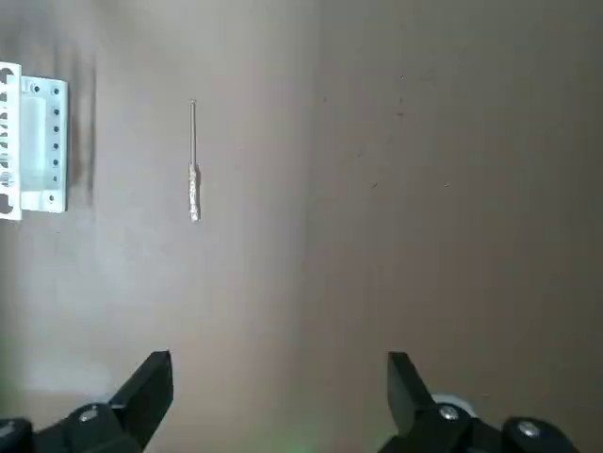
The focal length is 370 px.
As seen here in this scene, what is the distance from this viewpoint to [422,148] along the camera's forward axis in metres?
0.570

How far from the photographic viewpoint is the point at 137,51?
1.907 ft

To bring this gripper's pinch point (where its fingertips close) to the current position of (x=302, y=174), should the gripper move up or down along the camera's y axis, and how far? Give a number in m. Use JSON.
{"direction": "up", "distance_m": 0.142}

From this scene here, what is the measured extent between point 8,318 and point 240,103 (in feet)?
1.902

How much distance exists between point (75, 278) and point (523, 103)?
796mm

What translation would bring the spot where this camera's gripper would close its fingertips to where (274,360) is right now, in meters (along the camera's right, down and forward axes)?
(-0.041, 0.176, 0.483)

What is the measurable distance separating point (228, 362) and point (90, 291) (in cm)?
27.7

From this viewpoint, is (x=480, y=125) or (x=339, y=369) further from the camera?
(x=339, y=369)

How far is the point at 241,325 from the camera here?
634 mm

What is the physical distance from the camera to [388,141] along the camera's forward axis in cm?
57.2

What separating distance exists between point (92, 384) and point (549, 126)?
0.894 m

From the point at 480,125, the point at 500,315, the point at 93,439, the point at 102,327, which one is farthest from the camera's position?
the point at 102,327

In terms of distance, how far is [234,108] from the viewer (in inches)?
22.96

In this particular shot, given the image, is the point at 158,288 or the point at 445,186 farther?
the point at 158,288

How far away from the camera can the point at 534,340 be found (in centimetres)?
59.9

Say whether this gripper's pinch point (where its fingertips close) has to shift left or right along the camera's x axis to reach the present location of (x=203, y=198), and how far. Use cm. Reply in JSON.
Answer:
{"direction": "left", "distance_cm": 15.8}

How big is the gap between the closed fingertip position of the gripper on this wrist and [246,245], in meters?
0.467

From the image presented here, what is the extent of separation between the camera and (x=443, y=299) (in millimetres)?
601

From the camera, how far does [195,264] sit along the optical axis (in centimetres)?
62.5

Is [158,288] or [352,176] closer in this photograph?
[352,176]

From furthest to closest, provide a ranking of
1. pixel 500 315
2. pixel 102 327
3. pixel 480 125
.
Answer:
pixel 102 327
pixel 500 315
pixel 480 125

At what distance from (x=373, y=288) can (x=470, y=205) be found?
0.204 m

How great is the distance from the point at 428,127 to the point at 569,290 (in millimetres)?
348

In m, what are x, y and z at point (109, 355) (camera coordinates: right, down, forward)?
(-0.352, 0.232, 0.661)

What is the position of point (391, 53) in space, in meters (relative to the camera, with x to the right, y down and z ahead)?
(0.135, -0.266, 0.554)

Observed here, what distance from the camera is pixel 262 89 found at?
576 mm

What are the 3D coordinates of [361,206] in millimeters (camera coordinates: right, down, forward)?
(94, -35, 590)
